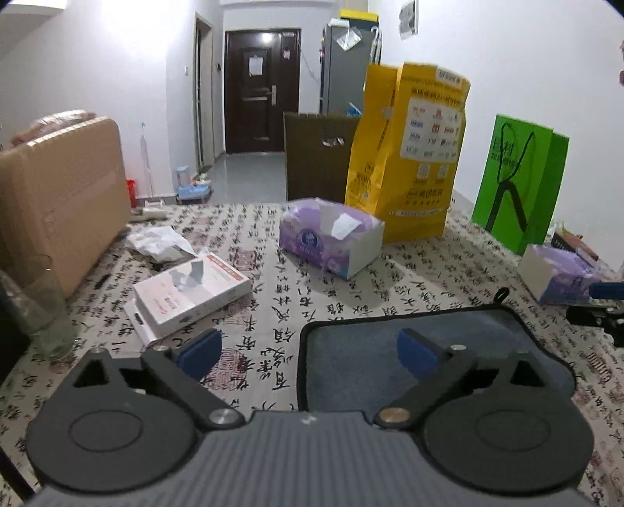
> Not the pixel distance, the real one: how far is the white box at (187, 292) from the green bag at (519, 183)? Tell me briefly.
Straight line: 62.8 cm.
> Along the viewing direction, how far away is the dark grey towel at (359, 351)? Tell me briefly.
Roughly 28.0 cm.
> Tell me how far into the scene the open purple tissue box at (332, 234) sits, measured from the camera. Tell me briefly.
37.9 cm or so.
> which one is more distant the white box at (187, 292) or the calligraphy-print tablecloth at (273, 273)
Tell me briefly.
The calligraphy-print tablecloth, I'd say.
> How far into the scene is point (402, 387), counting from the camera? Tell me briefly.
Close to 24.0 cm.
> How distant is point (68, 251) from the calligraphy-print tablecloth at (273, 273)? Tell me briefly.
Somewhere around 31.0 cm.
